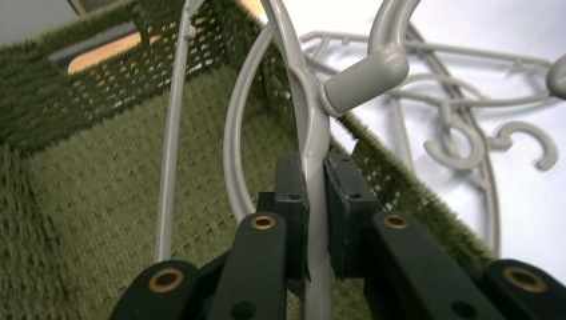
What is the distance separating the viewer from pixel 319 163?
101mm

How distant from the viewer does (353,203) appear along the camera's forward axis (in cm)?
7.6

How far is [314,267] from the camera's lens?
0.090m

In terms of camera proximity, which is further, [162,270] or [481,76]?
[481,76]

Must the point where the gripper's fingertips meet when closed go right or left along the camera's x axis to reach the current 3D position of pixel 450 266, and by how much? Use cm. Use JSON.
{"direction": "right", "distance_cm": 2.3}

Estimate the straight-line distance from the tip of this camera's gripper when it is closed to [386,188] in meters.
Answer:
0.112

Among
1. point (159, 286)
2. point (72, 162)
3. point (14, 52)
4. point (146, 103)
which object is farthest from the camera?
point (146, 103)

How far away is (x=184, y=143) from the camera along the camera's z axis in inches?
12.34

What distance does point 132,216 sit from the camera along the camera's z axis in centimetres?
27.6

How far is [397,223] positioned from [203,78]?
33.4cm

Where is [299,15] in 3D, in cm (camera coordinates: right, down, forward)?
(2.4, -21.4, 42.7)

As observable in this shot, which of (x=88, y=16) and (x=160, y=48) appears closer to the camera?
(x=88, y=16)

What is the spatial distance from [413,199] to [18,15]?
140.4 centimetres

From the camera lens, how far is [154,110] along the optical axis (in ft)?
1.091

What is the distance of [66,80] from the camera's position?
0.914 feet

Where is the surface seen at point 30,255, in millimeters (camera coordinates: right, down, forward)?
(-198, 75, 225)

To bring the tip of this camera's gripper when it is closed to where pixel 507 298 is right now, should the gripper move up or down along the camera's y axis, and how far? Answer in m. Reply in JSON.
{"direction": "down", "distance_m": 0.018}

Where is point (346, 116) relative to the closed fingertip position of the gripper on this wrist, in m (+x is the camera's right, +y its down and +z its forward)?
(0.034, -0.038, 0.089)

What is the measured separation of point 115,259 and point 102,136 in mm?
137

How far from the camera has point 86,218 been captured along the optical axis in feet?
0.900

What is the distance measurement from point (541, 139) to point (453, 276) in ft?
1.288

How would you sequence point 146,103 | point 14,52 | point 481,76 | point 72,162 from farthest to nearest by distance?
point 481,76 > point 146,103 > point 72,162 > point 14,52

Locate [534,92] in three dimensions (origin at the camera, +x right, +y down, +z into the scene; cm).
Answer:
(32.6, -8.8, 37.3)

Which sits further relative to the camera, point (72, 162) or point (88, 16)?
point (72, 162)

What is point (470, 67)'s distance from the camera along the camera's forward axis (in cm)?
39.0

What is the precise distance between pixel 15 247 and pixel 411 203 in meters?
0.287

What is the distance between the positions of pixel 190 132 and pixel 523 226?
0.360 m
